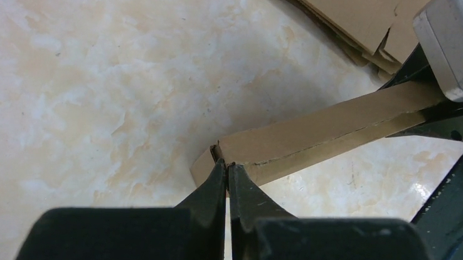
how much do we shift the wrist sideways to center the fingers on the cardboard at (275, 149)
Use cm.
right 2.6

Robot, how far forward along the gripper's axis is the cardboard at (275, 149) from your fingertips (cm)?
0.9

